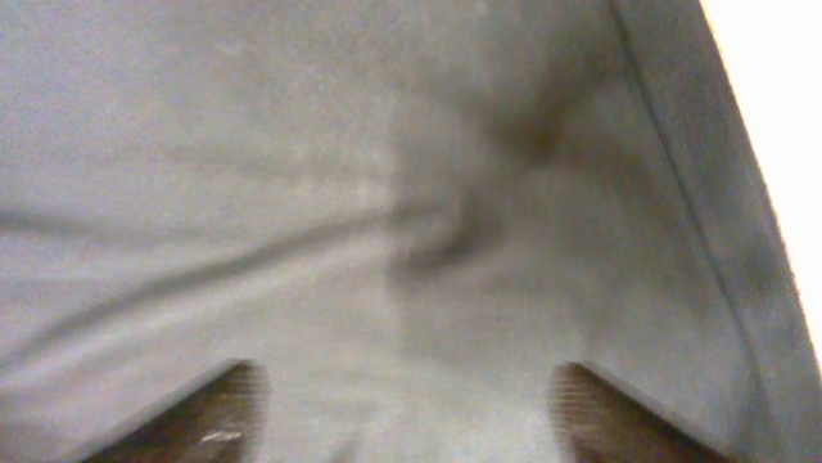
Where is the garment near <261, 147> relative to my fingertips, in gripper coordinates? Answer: Left 6.1 cm; up 3.1 cm; forward 9.8 cm.
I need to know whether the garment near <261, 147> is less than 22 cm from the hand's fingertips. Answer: Yes.
